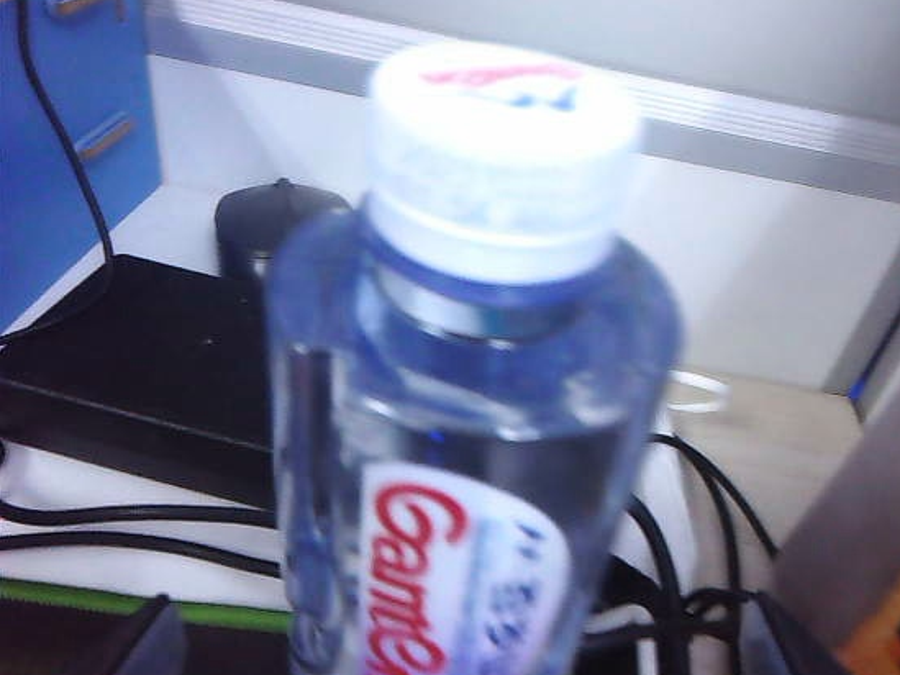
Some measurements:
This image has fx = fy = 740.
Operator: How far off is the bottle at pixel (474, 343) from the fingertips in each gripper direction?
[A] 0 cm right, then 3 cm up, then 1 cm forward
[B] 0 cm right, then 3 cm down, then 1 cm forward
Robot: [A]
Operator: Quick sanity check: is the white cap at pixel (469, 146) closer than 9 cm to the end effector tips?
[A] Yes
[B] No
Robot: [A]
